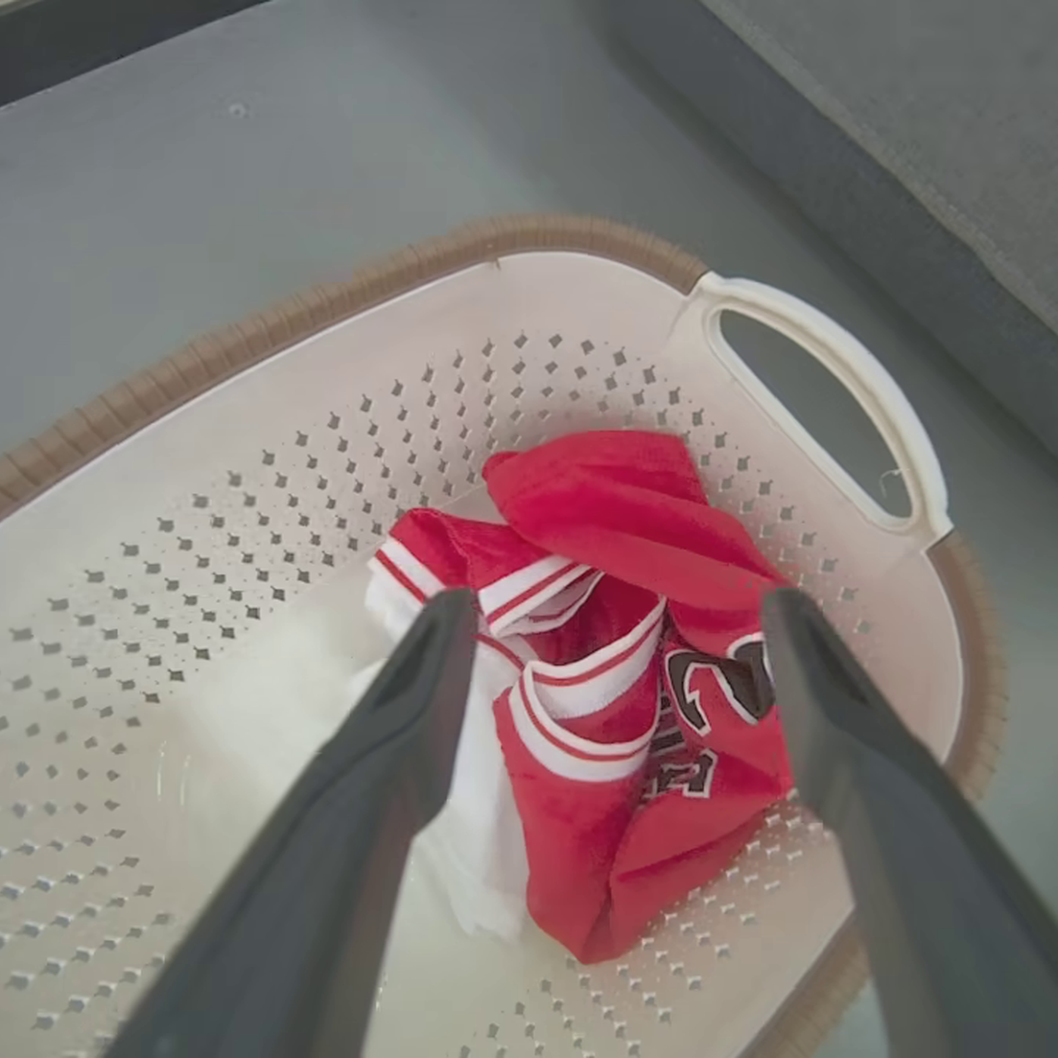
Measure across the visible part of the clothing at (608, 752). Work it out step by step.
Real span ≈ 16.4 cm
Edges: (541, 447), (646, 920)
Span in pixels = √((646 - 541)² + (920 - 447)²) = 485 px
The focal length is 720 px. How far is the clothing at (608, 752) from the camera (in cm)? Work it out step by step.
Distance = focal length · real span / span in pixels = 720 · 16.4 / 485 = 24.3 cm
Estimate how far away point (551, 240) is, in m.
0.236
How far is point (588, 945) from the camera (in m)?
0.242
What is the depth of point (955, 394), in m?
0.442
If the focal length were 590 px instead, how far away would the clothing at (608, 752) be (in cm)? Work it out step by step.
Distance = focal length · real span / span in pixels = 590 · 16.4 / 485 = 20.0 cm
